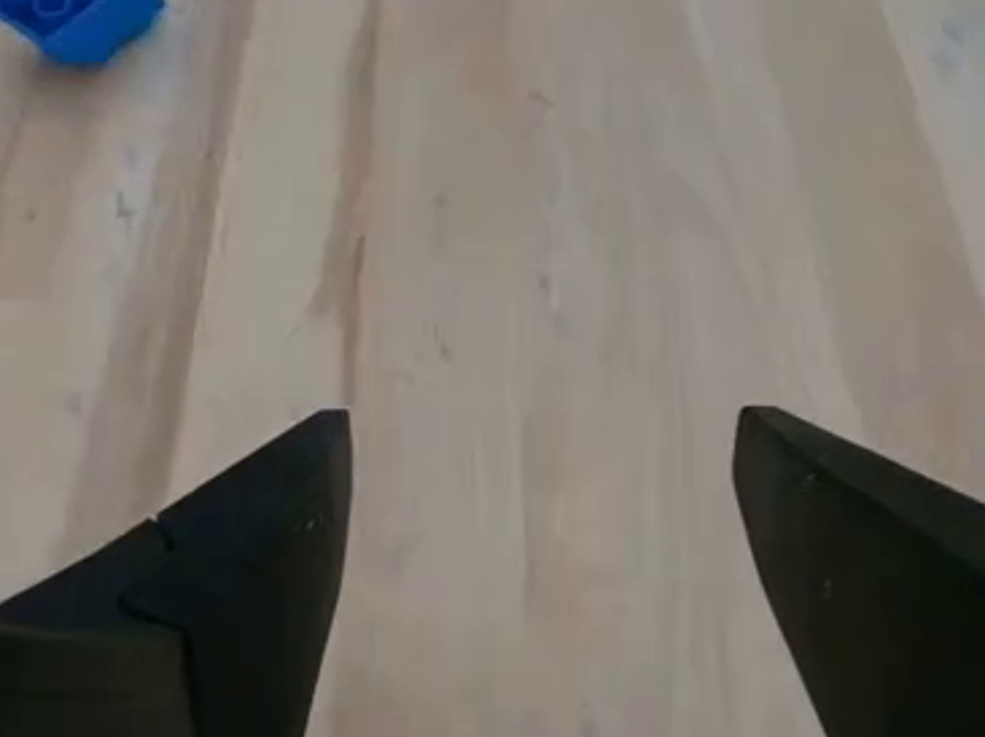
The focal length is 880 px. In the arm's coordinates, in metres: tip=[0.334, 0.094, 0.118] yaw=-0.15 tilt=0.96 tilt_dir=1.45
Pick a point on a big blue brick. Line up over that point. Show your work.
Big blue brick: at (84, 4)
Spot straight below the gripper: (521, 659)
Offset right in the image: about -0.143 m
Offset up in the image: about 0.203 m
Image right, in the arm's axes = (cos(yaw), sin(yaw)) = (cos(-0.15), sin(-0.15)) = (0.989, -0.149)
Image up, in the arm's axes = (-sin(yaw), cos(yaw)) = (0.149, 0.989)
Move = offset right * image right + offset up * image up = -0.143 * (0.989, -0.149) + 0.203 * (0.149, 0.989) = (-0.111, 0.222) m
New position = tip + move = (0.334, 0.094) + (-0.111, 0.222) = (0.223, 0.316) m
Distance to move = sqrt((-0.111)^2 + 0.222^2) = 0.248 m
Lined up already (within 0.02 m)? 0.248 >= 0.02, so no
